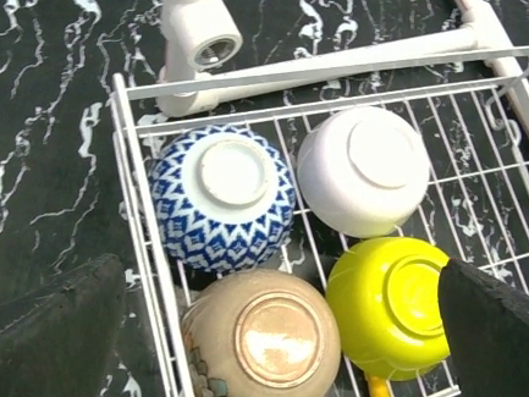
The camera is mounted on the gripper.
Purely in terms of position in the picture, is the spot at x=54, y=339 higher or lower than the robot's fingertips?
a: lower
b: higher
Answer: a
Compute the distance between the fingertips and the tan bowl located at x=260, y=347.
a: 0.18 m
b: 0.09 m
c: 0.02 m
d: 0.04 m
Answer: a
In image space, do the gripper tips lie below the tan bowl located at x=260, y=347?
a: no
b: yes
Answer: a
